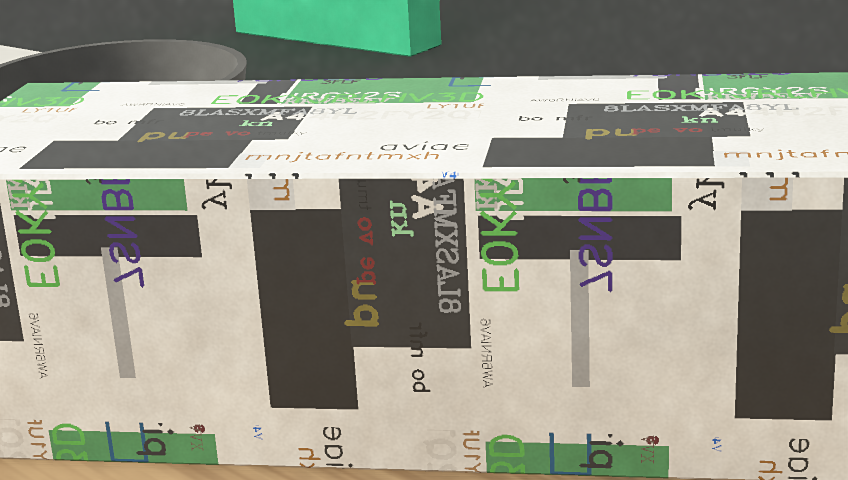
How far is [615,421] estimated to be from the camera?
273 millimetres

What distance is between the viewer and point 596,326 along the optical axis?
0.266 m

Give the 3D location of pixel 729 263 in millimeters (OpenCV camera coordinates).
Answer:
(55, 4, 258)

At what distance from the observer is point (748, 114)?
284mm

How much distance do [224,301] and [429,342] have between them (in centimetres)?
4.0

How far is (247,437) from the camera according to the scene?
11.28 inches

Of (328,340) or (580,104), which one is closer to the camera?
(328,340)

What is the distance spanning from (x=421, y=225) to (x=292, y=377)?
4.2 centimetres

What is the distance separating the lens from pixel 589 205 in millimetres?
258

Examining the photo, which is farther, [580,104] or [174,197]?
[580,104]

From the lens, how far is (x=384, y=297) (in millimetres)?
271

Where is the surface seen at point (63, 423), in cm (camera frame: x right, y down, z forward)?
(-7.4, 3.8, 29.2)

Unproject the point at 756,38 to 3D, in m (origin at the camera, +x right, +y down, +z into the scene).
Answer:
(0.719, -0.436, 3.085)

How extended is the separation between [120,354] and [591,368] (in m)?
0.093

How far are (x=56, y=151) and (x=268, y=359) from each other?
0.060 metres

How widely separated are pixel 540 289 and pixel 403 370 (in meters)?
0.032

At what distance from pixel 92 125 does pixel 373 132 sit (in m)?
0.062

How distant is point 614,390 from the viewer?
10.66 inches

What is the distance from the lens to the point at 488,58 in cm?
304.7

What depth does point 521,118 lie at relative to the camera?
289 millimetres
